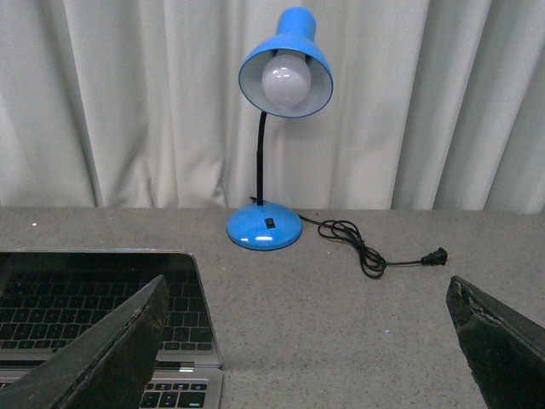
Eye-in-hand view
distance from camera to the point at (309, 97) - 16.8 inches
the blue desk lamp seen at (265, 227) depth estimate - 23.1 inches
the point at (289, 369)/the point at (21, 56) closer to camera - the point at (289, 369)
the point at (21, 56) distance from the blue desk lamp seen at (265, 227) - 18.9 inches
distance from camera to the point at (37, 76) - 21.9 inches
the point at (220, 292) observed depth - 19.2 inches
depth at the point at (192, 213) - 26.5 inches
